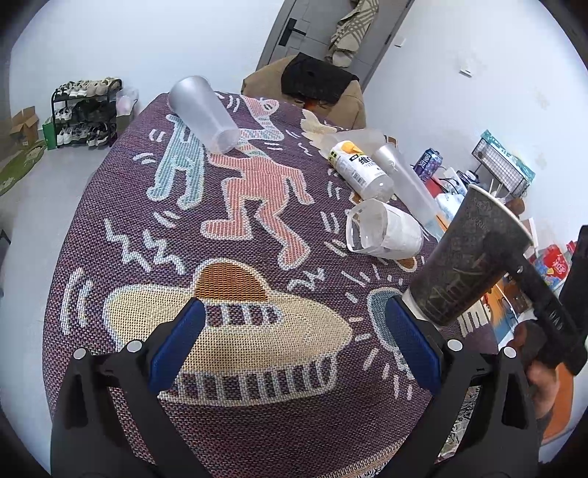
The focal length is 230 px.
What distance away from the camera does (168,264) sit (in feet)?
0.617

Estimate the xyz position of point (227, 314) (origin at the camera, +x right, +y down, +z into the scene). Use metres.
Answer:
(-0.058, 0.068, 0.183)

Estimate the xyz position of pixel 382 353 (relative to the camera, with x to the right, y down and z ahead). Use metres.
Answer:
(0.097, 0.129, 0.211)

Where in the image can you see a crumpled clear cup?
[382, 232]

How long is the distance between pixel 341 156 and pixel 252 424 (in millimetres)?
403

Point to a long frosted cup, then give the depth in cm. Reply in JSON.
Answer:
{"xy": [407, 180], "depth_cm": 42.7}

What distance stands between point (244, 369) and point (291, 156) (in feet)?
1.155

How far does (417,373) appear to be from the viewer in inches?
2.74

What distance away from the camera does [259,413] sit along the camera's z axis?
0.137 metres

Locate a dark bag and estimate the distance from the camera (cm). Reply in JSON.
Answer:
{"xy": [316, 81], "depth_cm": 83.1}

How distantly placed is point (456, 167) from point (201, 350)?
1257mm

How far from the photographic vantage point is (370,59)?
1.332 meters

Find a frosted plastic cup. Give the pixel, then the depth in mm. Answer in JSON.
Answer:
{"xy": [202, 114], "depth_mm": 293}

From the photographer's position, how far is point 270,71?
83.6 centimetres

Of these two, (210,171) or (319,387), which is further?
(210,171)

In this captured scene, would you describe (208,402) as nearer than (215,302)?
Yes

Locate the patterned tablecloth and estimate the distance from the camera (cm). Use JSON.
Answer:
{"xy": [235, 227], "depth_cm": 24.8}

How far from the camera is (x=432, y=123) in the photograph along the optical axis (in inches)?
40.15

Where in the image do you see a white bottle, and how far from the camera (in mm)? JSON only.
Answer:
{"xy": [360, 171], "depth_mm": 361}

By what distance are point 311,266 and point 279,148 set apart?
25.0 centimetres

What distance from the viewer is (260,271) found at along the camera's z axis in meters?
0.223

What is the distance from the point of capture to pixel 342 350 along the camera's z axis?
0.654ft

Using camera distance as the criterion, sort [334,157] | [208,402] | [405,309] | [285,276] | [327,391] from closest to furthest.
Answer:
[405,309]
[208,402]
[327,391]
[285,276]
[334,157]
